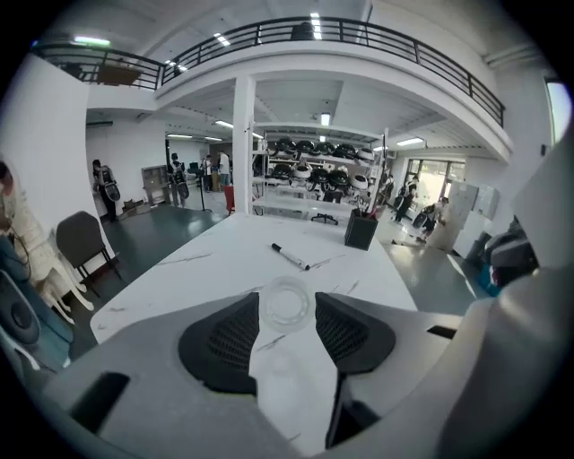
Q: Can you tell me which is farther away, the surface at (172, 268) or the surface at (354, 178)? Use a full sentence.
A: From the camera's viewpoint, the farther of the surface at (172, 268) and the surface at (354, 178) is the surface at (354, 178).
Q: depth from camera for the surface at (316, 128)
[meters] Use a full sentence.
A: In camera coordinates, the surface at (316, 128) has a depth of 1.74 m.
Q: camera to the surface at (240, 200) distance pls
[meters] Use a full sentence.
A: Along the camera's viewing axis, the surface at (240, 200) is 2.22 m out.
Q: depth check: the surface at (284, 125) beyond the surface at (295, 269)? Return a boolean.
A: True
Q: distance the surface at (316, 128) and the surface at (172, 268)
[meters] Use a full sentence.
A: The segment joining the surface at (316, 128) and the surface at (172, 268) has a length of 2.26 m.
